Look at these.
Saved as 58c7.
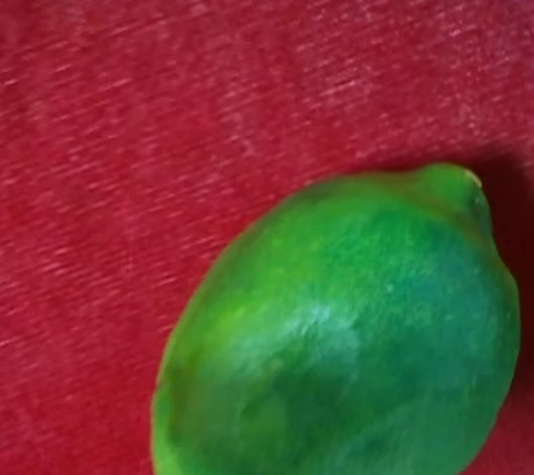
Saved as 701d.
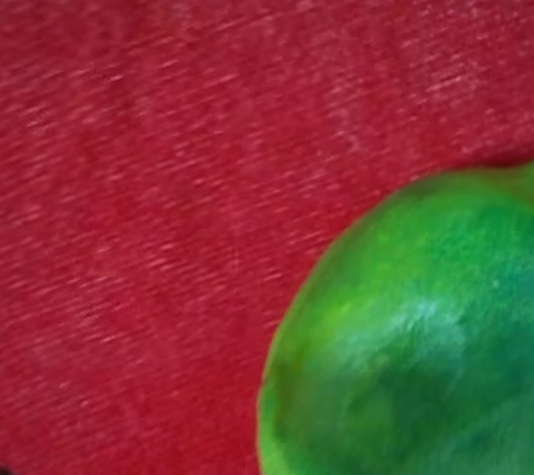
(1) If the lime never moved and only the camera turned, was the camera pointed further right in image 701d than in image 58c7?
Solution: No.
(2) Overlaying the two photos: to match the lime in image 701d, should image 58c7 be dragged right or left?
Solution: Right.
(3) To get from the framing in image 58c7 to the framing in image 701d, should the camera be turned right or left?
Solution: Left.
